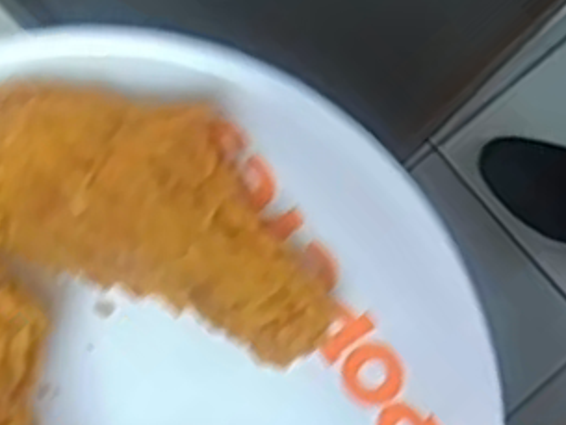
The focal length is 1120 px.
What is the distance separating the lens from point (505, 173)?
52.97 inches

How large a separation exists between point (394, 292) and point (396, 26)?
478mm

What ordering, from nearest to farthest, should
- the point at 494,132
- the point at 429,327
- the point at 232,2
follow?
the point at 429,327 < the point at 232,2 < the point at 494,132

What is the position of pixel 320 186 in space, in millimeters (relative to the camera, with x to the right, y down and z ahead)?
(11, -8, 321)

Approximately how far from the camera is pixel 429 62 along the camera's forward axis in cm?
78.0

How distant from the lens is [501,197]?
1.35m

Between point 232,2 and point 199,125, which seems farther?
point 232,2

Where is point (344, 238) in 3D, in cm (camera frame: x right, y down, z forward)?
(1.8, 0.7, 32.3)

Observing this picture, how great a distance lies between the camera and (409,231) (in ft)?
1.02

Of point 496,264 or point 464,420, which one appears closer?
point 464,420

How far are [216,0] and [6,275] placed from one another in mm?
487

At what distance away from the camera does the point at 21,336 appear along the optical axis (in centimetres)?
28.4

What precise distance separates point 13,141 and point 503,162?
3.661ft

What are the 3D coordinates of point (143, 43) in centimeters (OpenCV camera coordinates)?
(-4.0, -4.8, 31.6)

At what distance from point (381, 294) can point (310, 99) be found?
0.06 metres

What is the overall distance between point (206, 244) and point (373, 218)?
50 millimetres

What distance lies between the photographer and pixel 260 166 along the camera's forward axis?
32.9cm

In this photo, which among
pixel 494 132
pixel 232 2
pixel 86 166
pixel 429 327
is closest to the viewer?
pixel 86 166

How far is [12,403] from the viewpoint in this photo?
11.07 inches

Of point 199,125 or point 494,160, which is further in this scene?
point 494,160

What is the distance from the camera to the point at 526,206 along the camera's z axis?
4.435 ft

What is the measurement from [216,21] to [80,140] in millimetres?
483

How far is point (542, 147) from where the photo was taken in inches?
52.44
